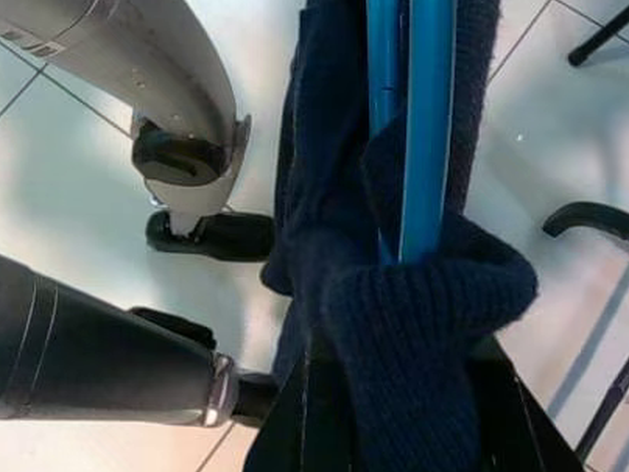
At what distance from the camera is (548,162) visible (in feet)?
2.482

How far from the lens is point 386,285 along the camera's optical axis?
0.216 feet

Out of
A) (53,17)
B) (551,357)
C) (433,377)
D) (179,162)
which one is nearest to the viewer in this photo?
(433,377)

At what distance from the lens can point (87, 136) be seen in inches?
34.45

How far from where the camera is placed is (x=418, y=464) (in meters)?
0.065

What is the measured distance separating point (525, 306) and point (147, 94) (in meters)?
0.392

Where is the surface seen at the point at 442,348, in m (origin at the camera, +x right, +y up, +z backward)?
(0.014, -0.012, -0.066)

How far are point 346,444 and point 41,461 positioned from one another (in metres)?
0.787

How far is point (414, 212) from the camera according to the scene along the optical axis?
70mm

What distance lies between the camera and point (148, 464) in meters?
0.729

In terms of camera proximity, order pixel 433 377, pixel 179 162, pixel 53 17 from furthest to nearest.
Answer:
pixel 179 162
pixel 53 17
pixel 433 377

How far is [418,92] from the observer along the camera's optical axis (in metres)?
0.070

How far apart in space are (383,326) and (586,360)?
729 millimetres

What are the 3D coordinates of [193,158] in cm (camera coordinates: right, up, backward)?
(-9.5, 6.3, -50.0)

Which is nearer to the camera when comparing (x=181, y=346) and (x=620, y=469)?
(x=181, y=346)

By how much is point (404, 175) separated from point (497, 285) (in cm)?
1.6

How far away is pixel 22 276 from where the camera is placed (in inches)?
12.81

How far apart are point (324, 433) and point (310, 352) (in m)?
0.011

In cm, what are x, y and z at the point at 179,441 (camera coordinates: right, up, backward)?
(-15.7, -24.0, -73.0)

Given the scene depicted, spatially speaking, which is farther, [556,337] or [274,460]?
[556,337]

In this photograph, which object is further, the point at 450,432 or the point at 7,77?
the point at 7,77

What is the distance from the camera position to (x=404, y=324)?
65 millimetres
